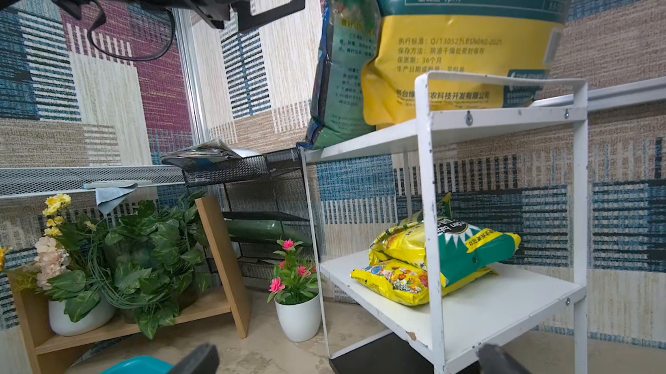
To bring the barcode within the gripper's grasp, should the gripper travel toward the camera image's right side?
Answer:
yes
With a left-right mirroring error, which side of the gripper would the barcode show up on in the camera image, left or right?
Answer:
left
